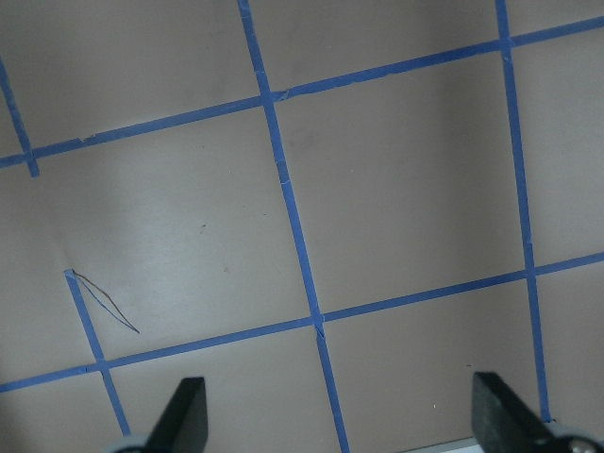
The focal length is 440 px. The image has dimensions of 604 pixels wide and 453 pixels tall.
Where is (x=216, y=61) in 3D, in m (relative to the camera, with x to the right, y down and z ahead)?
(-0.084, -0.159, 0.424)

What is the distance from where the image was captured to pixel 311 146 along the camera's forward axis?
445mm

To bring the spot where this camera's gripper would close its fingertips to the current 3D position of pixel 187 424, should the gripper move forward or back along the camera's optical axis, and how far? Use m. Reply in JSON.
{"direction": "back", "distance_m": 0.038}

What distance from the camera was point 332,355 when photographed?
49.7cm

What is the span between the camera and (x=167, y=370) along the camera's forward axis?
497mm

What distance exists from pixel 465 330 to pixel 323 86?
309 millimetres

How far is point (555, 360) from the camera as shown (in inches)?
19.88

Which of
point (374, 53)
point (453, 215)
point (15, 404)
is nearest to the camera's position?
point (374, 53)

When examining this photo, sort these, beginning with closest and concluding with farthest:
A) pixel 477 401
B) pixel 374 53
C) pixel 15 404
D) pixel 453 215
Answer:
pixel 477 401 → pixel 374 53 → pixel 453 215 → pixel 15 404

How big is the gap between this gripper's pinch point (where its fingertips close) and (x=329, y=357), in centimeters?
35.0

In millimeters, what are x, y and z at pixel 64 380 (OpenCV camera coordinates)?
(-272, 175, 497)

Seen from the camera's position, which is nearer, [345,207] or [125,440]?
[345,207]

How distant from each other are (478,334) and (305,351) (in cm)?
19.6

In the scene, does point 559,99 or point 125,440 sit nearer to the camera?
point 559,99

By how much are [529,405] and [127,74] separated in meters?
0.574

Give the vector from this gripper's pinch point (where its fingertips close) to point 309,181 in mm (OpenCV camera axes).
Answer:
(-7, -104, 292)

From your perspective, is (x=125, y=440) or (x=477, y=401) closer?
(x=477, y=401)

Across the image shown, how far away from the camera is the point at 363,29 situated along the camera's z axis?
421 mm

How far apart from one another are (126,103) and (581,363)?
575 mm

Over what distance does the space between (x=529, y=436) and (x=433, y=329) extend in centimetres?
39.8

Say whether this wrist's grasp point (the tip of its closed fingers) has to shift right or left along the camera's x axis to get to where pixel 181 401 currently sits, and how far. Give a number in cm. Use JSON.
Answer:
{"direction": "left", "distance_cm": 4.7}

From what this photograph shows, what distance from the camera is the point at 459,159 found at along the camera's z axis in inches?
17.74

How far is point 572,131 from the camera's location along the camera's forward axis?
447 millimetres

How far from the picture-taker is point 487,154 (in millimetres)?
450

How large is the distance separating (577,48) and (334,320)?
37.0 centimetres

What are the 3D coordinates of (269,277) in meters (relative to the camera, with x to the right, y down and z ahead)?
(-0.037, 0.056, 0.475)

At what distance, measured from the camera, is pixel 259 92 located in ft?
1.417
